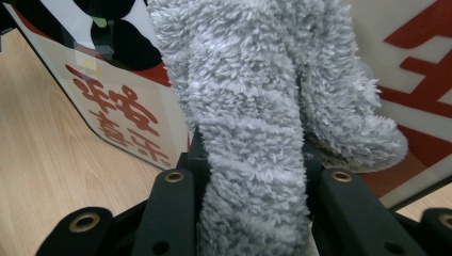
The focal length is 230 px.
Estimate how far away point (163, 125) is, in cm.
19.6
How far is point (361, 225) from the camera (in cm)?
5.3
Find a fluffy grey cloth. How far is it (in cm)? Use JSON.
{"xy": [251, 132], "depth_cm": 7.1}
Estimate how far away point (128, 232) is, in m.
0.066
